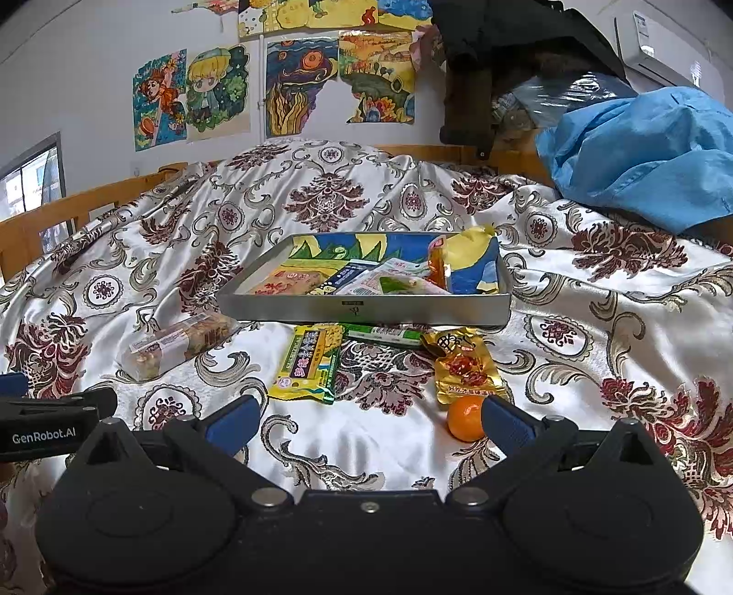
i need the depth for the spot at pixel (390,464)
21 centimetres
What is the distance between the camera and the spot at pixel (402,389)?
28 centimetres
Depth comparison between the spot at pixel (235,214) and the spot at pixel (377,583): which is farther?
The spot at pixel (235,214)
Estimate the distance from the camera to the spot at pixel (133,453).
6 centimetres
